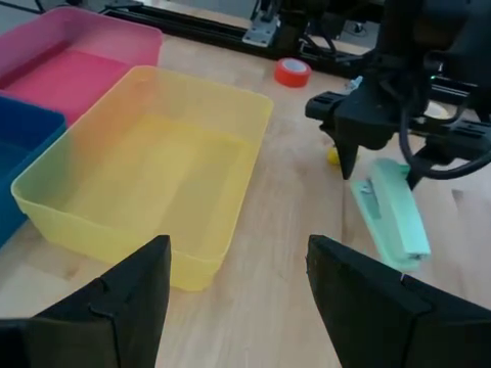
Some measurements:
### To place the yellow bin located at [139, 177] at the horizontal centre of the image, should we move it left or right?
Right.

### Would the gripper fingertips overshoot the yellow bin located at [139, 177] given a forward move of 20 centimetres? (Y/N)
N.

